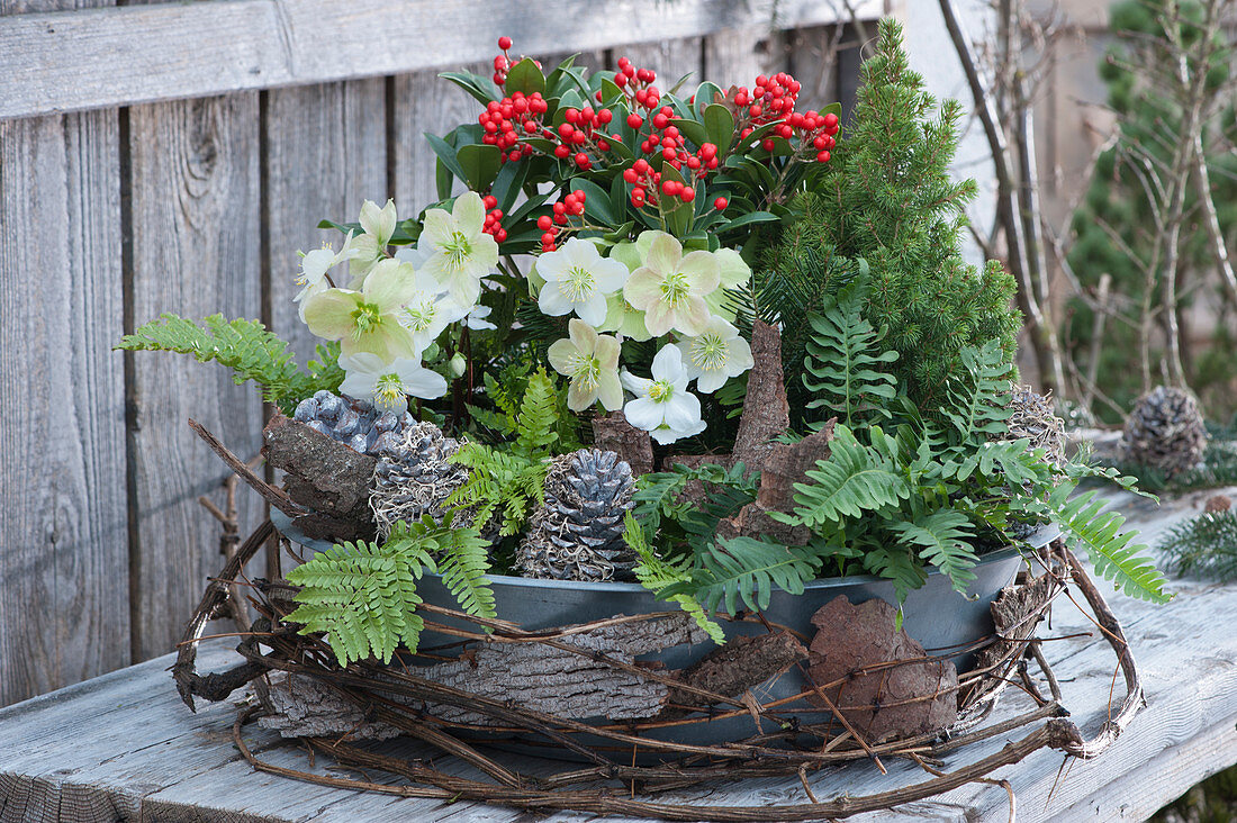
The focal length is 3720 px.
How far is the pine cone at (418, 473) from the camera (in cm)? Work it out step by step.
Edges: (433, 423), (383, 537)
Actual size ≈ 7.7 cm
Size in pixels = √((433 - 383)² + (537 - 423)²) = 124 px
Distance from the camera = focal length × actual size / size in pixels = 3720 × 7.7 / 124 = 231.0 cm
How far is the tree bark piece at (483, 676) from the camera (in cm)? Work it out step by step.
Edges: (273, 701), (705, 636)
Actual size ≈ 26.6 cm
Size in pixels = √((705 - 273)² + (701 - 636)²) = 437 px
Distance from the camera = focal length × actual size / size in pixels = 3720 × 26.6 / 437 = 226.4 cm
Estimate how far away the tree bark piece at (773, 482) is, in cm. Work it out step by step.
Edges: (829, 419), (798, 545)
Actual size ≈ 7.9 cm
Size in pixels = √((829 - 798)² + (545 - 419)²) = 130 px
Distance from the camera = focal length × actual size / size in pixels = 3720 × 7.9 / 130 = 226.1 cm
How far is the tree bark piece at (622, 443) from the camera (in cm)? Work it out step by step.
Edges: (593, 417), (653, 463)
Actual size ≈ 4.7 cm
Size in pixels = √((653 - 593)² + (463 - 417)²) = 76 px
Distance from the camera = focal length × actual size / size in pixels = 3720 × 4.7 / 76 = 230.1 cm
